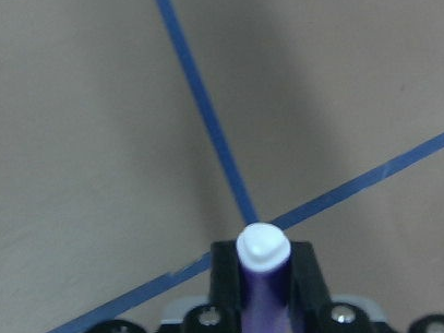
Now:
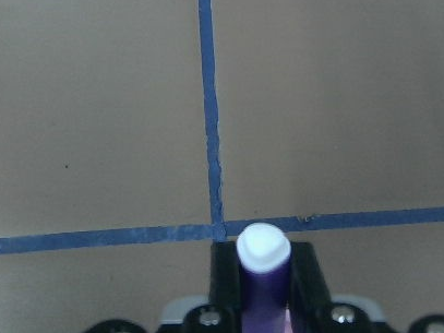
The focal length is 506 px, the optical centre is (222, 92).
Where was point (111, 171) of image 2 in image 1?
[440, 77]
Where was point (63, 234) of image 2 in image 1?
[430, 138]
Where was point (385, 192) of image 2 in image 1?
out of view
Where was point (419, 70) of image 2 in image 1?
out of view
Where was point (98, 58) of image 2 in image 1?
out of view
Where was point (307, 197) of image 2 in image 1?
out of view
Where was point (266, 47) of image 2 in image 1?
out of view
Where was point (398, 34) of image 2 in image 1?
out of view
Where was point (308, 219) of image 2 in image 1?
out of view
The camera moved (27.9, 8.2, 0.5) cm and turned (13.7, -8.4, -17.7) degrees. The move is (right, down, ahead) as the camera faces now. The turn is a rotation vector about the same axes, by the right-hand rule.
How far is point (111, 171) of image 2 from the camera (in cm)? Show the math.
In image 1: (440, 77)
Lens distortion: small
Corrected for the turn = (440, 77) rotated by (-13.7, 8.4, 17.7) degrees = (518, 290)
Disparity in x = 518 - 111 = 407 px
Pixels from centre = 518 - 222 = 296 px
Depth = (focal length * move right - pixels from centre * move ahead) / disparity = (506 * 27.9 - 296 * 0.5) / 407 = (14117.4 - 148) / 407 = 13969.4 / 407 = 34.3 cm
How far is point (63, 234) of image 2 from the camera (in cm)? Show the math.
In image 1: (430, 138)
Lens distortion: small
Corrected for the turn = (430, 138) rotated by (-13.7, 8.4, 17.7) degrees = (493, 357)
Disparity in x = 493 - 63 = 430 px
Pixels from centre = 493 - 222 = 271 px
Depth = (focal length * move right - pixels from centre * move ahead) / disparity = (506 * 27.9 - 271 * 0.5) / 430 = (14117.4 - 135.5) / 430 = 13981.9 / 430 = 32.5 cm
